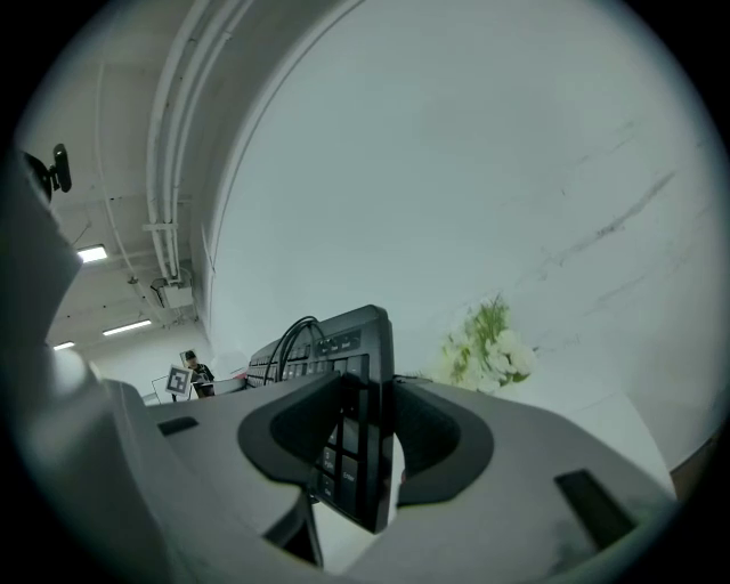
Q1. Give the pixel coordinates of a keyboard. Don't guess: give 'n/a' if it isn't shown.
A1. x=363, y=428

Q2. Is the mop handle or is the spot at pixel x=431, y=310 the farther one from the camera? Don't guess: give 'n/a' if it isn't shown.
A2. n/a

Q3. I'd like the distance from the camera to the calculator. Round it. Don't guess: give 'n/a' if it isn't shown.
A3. n/a

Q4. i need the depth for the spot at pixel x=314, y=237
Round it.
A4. 50 cm.

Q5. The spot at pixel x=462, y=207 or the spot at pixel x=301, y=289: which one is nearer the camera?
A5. The spot at pixel x=462, y=207.

